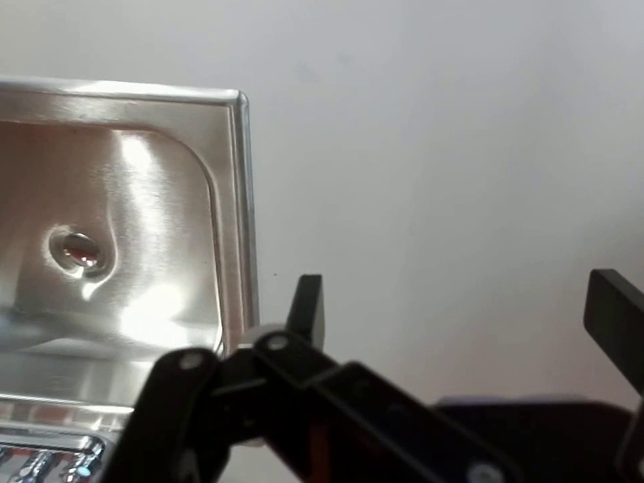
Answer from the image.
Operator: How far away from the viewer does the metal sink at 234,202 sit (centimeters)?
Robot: Around 37.7cm
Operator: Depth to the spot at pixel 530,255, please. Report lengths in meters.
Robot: Around 0.363m
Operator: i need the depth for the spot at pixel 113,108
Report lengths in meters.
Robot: Around 0.364m
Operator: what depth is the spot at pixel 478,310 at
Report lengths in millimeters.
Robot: Around 392mm
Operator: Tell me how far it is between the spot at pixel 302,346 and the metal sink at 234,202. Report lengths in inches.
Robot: Around 10.8in
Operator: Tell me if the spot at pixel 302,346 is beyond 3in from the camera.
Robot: Yes
